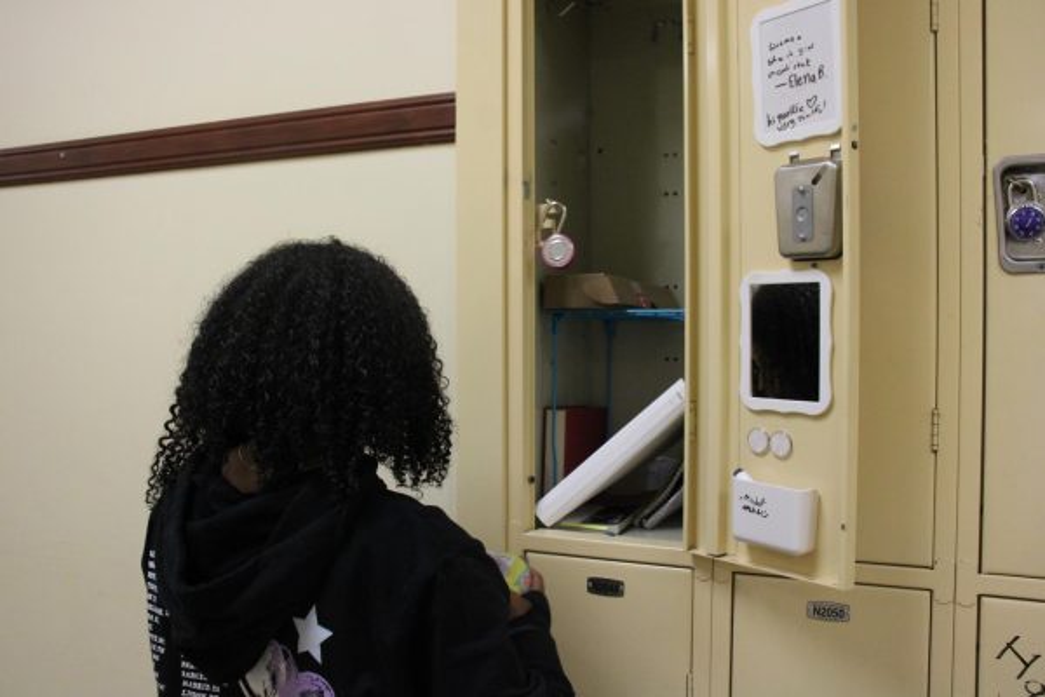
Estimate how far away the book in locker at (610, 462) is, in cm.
119.2
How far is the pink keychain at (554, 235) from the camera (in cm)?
125.2
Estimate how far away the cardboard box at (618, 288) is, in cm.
127.6
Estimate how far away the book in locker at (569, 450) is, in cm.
135.4
